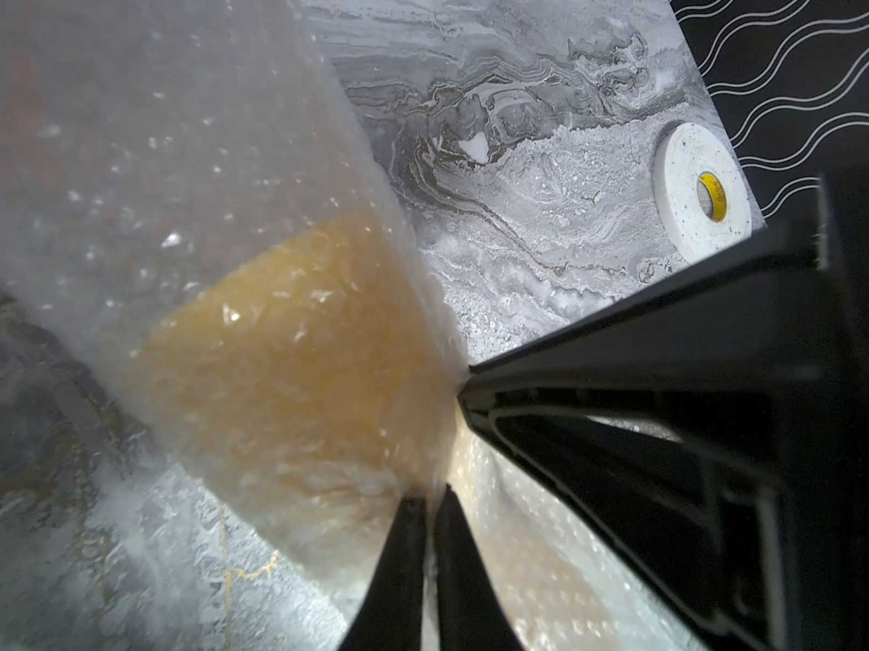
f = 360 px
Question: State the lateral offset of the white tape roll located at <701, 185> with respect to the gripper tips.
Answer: right 23.6 centimeters

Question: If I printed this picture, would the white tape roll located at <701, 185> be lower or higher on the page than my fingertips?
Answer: higher

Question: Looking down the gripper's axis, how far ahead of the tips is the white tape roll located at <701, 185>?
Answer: 27.1 centimeters

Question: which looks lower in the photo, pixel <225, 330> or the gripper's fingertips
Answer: the gripper's fingertips

